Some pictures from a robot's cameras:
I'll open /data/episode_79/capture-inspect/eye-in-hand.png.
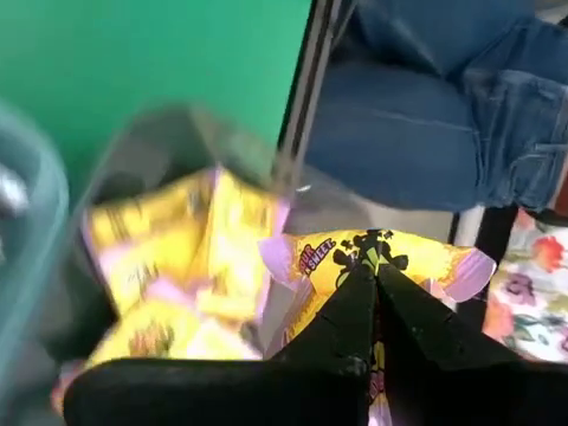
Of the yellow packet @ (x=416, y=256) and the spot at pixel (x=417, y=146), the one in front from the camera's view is the yellow packet @ (x=416, y=256).
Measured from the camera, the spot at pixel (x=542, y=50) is 551 millimetres away.
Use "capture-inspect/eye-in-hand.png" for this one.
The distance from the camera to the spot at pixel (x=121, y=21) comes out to 202 millimetres.
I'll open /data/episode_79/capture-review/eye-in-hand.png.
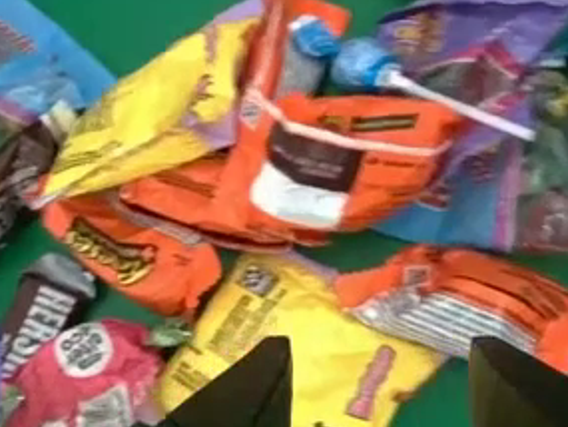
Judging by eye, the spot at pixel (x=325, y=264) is 223 millimetres from the camera.
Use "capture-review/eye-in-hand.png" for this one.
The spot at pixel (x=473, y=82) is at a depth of 208 millimetres.
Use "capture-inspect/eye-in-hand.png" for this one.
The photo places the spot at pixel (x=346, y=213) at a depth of 211 millimetres.
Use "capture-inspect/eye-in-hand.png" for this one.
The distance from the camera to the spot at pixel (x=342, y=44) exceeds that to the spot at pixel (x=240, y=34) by 311 millimetres.
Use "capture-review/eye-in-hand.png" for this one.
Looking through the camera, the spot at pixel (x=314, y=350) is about 200 millimetres away.
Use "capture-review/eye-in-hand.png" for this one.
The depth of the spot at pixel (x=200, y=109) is 192 millimetres.
